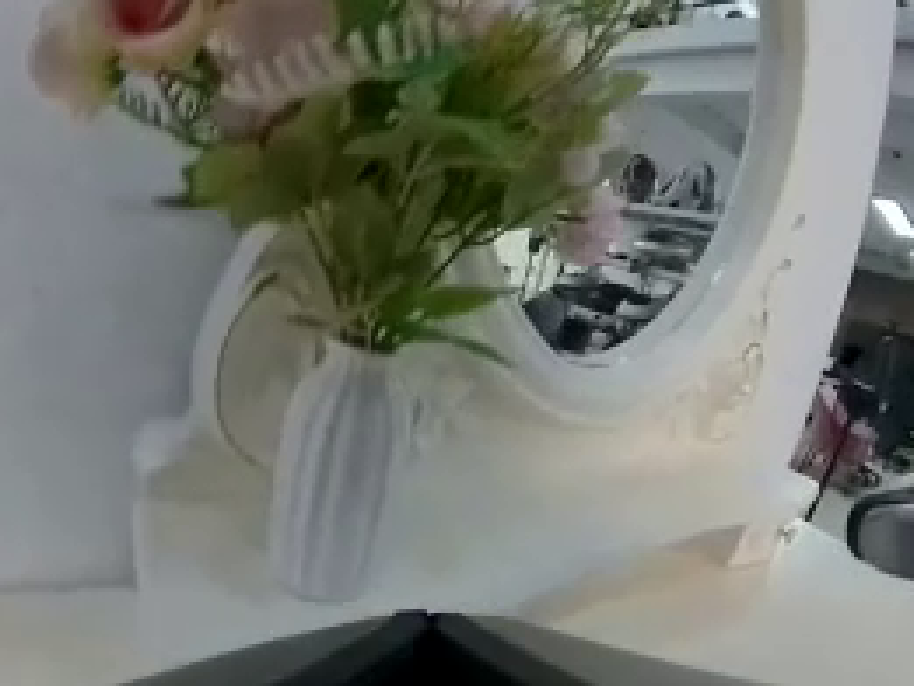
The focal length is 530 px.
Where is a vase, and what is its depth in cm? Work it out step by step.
Location: (334, 474)
Edges: (273, 458), (388, 488)
Size in the image = √((388 - 273)² + (488 - 458)²) = 119 px
Physical size ≈ 5.4 cm
Distance from the camera = focal length · physical size / size in the image = 530 · 5.4 / 119 = 24.1 cm
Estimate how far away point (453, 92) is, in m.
0.159
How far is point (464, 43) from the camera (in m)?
0.140
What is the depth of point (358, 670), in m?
0.082
